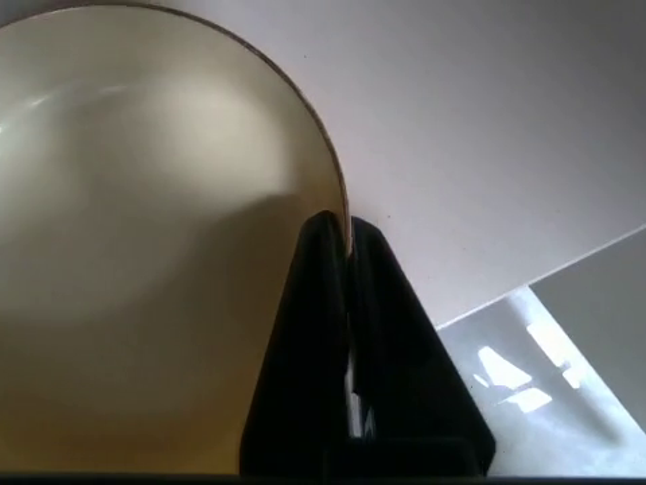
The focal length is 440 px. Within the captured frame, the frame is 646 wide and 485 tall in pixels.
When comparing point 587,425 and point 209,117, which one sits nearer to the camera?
point 209,117

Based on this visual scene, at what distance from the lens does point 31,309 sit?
165 mm

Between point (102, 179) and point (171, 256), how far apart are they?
44 millimetres

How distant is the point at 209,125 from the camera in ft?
0.568

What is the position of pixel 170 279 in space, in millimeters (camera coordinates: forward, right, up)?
(170, -60, -14)

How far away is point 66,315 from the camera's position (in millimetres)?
169

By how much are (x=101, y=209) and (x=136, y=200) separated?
15 millimetres

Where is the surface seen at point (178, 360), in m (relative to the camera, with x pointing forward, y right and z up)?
(0.174, -0.058, -0.047)

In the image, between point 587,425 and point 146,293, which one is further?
point 587,425

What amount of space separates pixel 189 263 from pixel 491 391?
1.743 feet

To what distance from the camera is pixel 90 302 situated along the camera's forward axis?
16.9 centimetres

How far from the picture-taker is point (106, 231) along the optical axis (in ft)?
0.563

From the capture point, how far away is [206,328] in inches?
6.82

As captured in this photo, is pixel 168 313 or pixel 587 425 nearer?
pixel 168 313

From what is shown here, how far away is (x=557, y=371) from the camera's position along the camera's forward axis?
22.91 inches

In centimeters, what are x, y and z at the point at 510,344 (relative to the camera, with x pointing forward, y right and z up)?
(58.2, 24.4, -13.2)

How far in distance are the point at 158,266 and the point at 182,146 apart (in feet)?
0.161

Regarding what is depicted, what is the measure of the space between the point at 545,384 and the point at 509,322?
9.4cm

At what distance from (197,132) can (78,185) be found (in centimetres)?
5.2

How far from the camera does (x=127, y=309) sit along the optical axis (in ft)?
0.563

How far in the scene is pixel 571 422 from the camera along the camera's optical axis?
0.583 m
